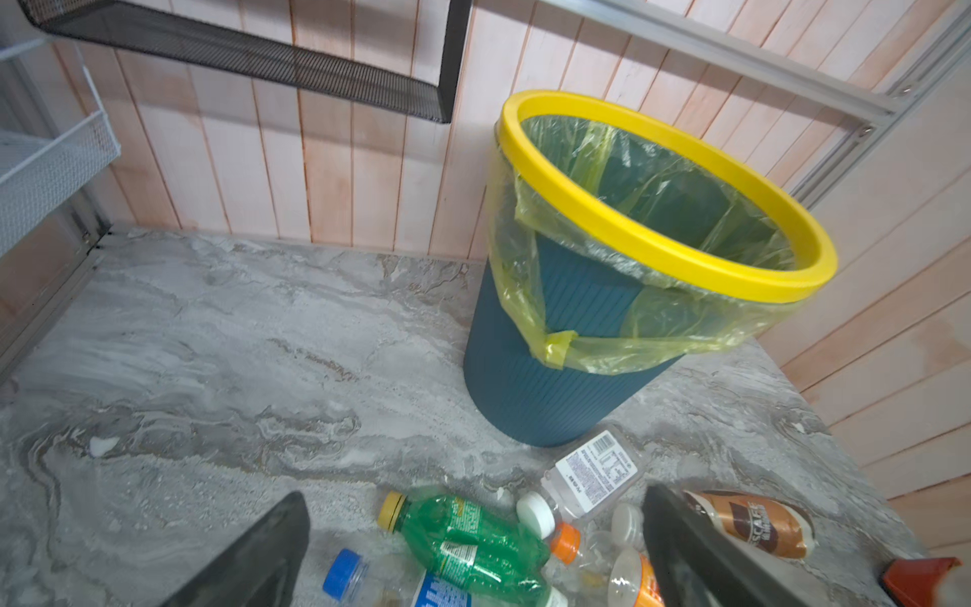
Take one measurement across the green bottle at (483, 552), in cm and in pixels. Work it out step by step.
True span ≈ 15.6 cm
Edges: (382, 506), (545, 581)
Apparent span = √((545 - 382)² + (581 - 506)²) = 179 px
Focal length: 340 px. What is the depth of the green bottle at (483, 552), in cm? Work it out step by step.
Distance = focal length × true span / apparent span = 340 × 15.6 / 179 = 29.6 cm
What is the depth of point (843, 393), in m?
0.620
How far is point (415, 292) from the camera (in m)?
0.542
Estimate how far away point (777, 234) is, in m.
0.293
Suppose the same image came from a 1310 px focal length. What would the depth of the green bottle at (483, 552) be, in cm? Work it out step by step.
Distance = focal length × true span / apparent span = 1310 × 15.6 / 179 = 114.2 cm
